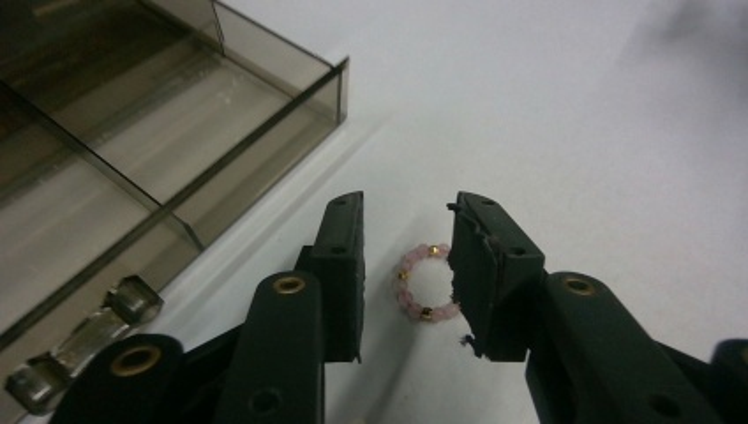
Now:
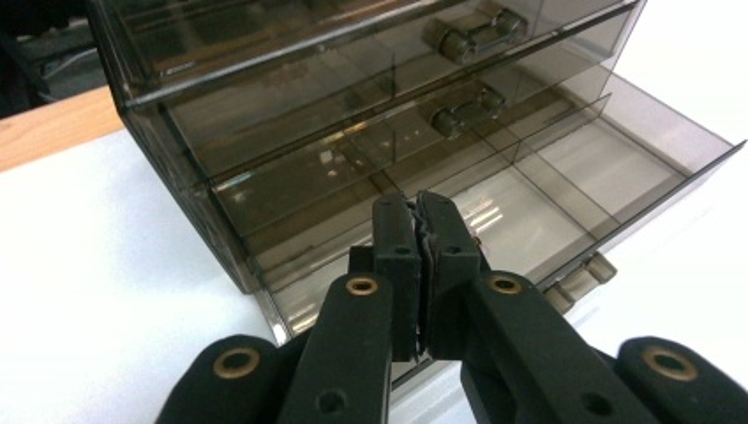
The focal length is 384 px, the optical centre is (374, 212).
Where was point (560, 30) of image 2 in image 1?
out of view
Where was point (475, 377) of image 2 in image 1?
on the gripper
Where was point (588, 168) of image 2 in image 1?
[206, 132]
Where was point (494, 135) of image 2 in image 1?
[65, 111]
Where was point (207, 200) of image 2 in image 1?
out of view
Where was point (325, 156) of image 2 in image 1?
out of view
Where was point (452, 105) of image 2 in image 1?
out of view
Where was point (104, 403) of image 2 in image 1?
out of view
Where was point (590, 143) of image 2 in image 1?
[215, 96]
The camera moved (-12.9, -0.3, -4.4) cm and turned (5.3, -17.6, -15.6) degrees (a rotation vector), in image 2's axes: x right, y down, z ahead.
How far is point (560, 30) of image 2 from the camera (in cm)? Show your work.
Match in image 1: out of view, so can't triangulate
Depth by eye ≈ 17.0 cm
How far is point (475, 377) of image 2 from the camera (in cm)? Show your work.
Match in image 1: it moves with the camera, so can't triangulate
Depth by eye ≈ 7.3 cm
